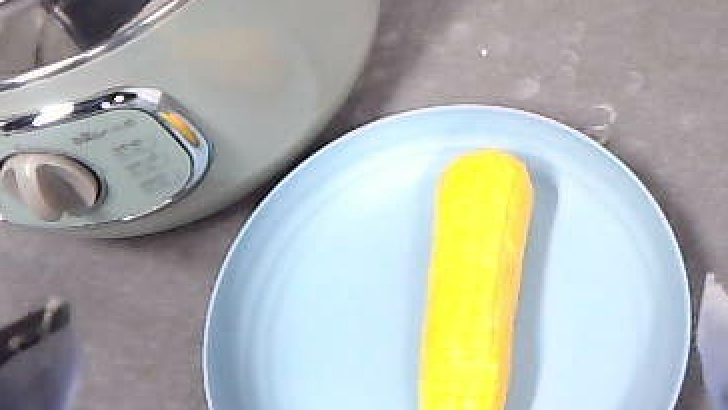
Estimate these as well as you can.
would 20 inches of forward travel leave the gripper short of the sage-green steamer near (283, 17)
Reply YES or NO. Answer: NO
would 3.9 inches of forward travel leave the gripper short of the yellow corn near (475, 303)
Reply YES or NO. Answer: YES
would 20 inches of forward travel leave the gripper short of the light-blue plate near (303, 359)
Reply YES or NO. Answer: NO
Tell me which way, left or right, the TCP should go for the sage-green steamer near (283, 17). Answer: left
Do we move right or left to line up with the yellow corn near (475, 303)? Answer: right
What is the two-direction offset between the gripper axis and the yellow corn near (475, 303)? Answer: 1.2 inches right, 4.3 inches down
